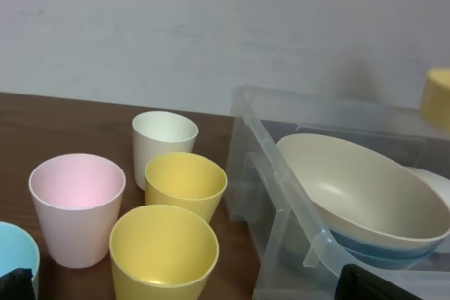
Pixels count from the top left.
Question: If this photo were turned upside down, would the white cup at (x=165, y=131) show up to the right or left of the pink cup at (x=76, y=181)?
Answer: left

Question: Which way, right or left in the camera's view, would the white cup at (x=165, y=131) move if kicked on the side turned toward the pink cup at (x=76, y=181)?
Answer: right

